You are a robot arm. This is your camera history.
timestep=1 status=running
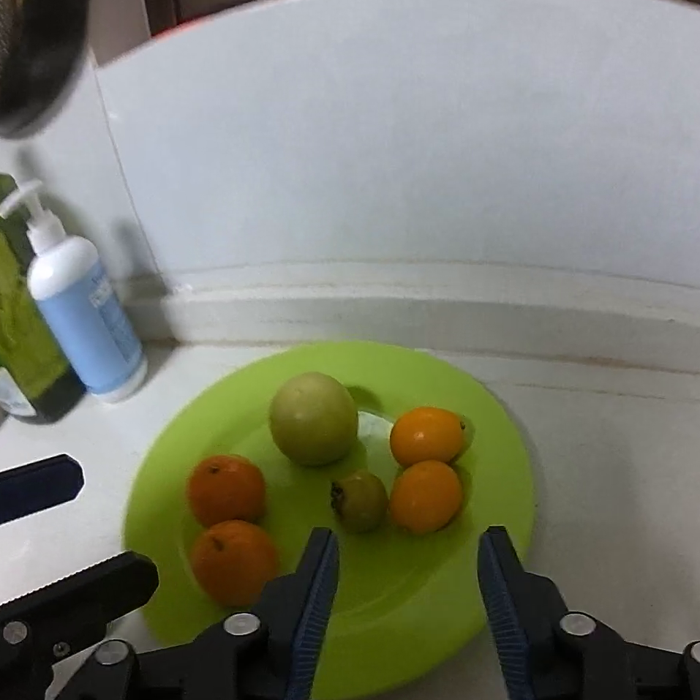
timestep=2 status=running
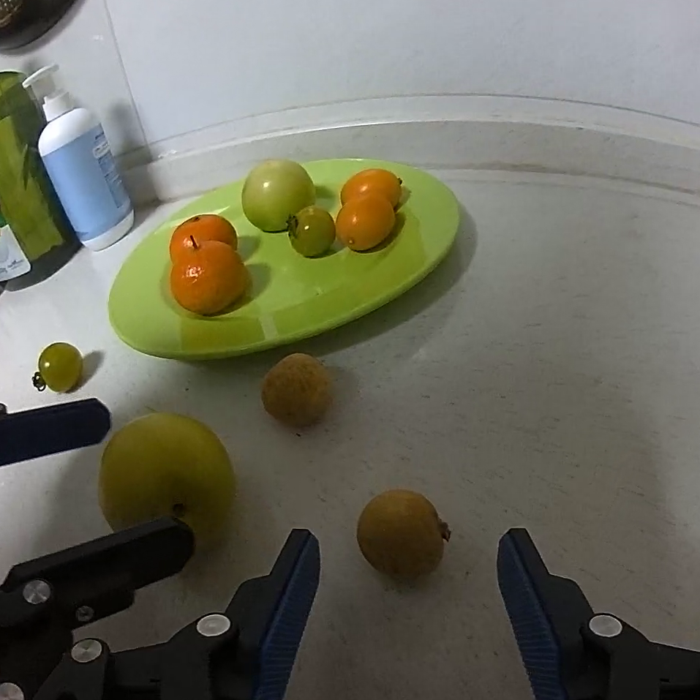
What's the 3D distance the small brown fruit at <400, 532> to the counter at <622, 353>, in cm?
13.7 cm or so.
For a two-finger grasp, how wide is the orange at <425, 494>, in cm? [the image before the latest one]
Maybe 3.5 cm.
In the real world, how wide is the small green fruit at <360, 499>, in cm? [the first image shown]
About 2.7 cm across.
